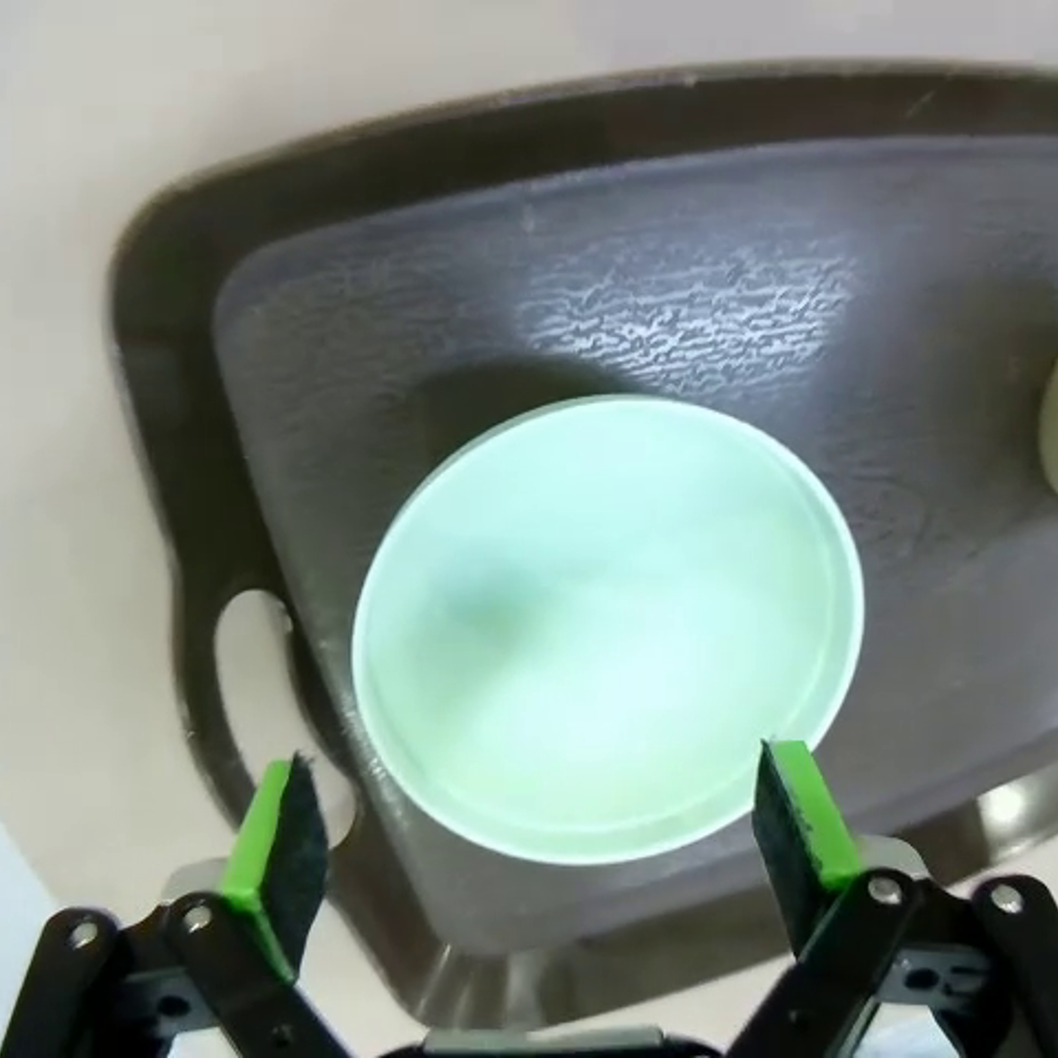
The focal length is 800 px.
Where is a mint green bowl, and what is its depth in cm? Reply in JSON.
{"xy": [613, 600], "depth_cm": 21.5}
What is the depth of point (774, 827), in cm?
12.7
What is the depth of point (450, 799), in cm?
18.5
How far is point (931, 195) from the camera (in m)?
0.205
